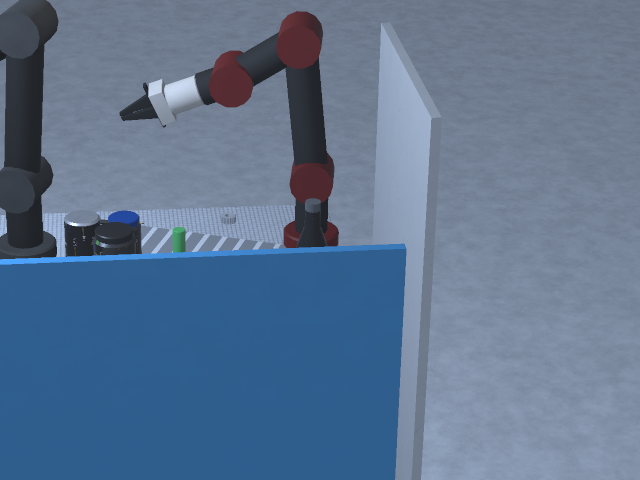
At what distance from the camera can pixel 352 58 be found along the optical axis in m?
6.793

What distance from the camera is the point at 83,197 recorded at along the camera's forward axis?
17.981ft

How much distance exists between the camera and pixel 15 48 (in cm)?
319.3

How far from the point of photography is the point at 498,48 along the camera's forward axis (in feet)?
22.795

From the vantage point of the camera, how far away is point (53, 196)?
548.3 cm

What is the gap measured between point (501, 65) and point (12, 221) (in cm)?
370.7

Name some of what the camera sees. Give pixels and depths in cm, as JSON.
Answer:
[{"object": "can", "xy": [80, 232], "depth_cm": 334.5}]

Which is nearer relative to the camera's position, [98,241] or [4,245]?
[98,241]

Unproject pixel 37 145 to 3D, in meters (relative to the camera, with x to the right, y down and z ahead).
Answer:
(-0.570, -0.191, 3.321)

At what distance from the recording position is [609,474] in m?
4.057

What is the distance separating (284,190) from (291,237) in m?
2.094

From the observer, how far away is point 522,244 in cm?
522.8

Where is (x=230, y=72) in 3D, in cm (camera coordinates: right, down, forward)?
(-18.1, -33.9, 332.6)

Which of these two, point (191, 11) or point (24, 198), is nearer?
point (24, 198)

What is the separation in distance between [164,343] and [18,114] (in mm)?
711

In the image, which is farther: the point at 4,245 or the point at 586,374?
the point at 586,374

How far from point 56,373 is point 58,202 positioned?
8.819ft

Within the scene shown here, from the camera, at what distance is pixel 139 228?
10.987ft
